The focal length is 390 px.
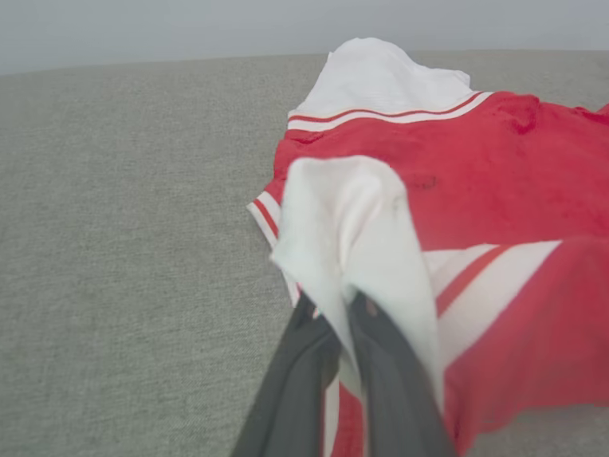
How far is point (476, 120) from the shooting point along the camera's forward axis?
0.27 m

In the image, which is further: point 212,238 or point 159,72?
point 159,72

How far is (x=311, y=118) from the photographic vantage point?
270 mm

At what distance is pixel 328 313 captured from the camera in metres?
0.08

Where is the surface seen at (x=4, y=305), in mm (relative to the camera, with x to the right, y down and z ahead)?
(-139, 36, 198)

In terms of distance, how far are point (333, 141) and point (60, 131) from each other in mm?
193

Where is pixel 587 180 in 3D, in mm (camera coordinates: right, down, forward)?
(185, -32, 233)

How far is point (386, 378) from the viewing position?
64mm

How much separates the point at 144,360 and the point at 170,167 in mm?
128

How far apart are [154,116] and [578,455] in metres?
0.33

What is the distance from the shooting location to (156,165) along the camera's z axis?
0.26 metres

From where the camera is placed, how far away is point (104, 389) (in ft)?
0.55

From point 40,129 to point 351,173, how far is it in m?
0.28

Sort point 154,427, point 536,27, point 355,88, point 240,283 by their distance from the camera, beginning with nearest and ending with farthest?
point 154,427, point 240,283, point 355,88, point 536,27

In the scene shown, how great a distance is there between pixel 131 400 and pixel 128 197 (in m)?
0.12

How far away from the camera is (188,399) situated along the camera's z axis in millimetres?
164

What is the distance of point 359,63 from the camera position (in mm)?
326

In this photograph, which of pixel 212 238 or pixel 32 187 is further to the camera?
pixel 32 187

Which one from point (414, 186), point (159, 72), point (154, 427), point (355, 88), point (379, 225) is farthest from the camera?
point (159, 72)

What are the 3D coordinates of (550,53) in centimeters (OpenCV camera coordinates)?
(25.8, -18.6, 38.0)

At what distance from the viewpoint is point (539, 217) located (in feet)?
0.70

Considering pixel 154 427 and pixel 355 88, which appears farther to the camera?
pixel 355 88

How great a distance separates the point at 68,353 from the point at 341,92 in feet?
0.78
